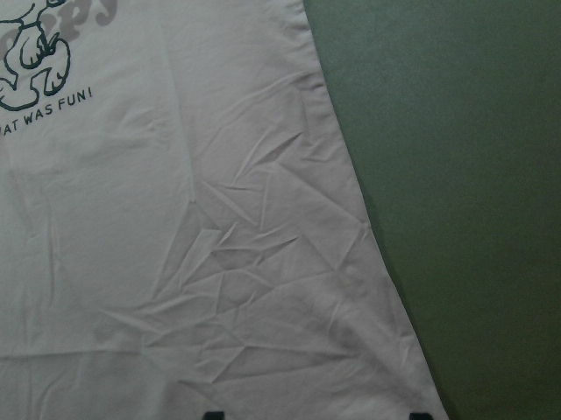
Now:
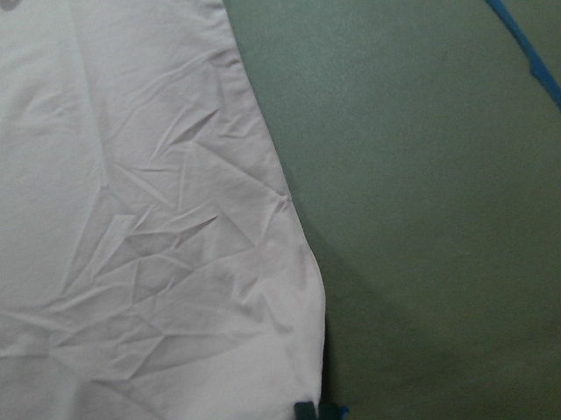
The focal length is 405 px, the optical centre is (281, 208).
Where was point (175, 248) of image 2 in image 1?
[257, 265]
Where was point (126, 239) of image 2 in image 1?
[212, 252]
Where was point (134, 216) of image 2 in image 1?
[219, 231]
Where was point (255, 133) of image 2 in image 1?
[337, 158]
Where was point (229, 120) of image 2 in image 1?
[311, 143]
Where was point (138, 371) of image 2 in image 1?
[220, 377]
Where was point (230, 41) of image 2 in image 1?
[315, 64]
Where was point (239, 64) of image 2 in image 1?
[323, 87]
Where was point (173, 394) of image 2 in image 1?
[252, 402]
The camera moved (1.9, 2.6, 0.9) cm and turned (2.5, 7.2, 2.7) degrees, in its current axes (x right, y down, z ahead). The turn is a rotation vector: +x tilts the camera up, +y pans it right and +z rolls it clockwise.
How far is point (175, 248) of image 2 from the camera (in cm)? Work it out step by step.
Same point in image 1: (257, 265)
Lens distortion: small
Corrected for the turn = (257, 265) rotated by (-2.5, -7.2, -2.7) degrees = (208, 286)
Disparity in y = 286 − 248 = 38 px
Pixels from centre = 286 − 208 = 78 px
Depth = (focal length × move down − pixels from centre × move ahead) ÷ disparity = (405 × 2.6 − 78 × 0.9) ÷ 38 = (1053 − 70.2) ÷ 38 = 982.8 ÷ 38 = 25.9 cm
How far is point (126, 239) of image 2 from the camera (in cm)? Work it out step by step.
Same point in image 1: (212, 252)
Lens distortion: small
Corrected for the turn = (212, 252) rotated by (-2.5, -7.2, -2.7) degrees = (160, 276)
Disparity in y = 276 − 239 = 37 px
Pixels from centre = 276 − 208 = 68 px
Depth = (focal length × move down − pixels from centre × move ahead) ÷ disparity = (405 × 2.6 − 68 × 0.9) ÷ 37 = (1053 − 61.2) ÷ 37 = 991.8 ÷ 37 = 26.8 cm
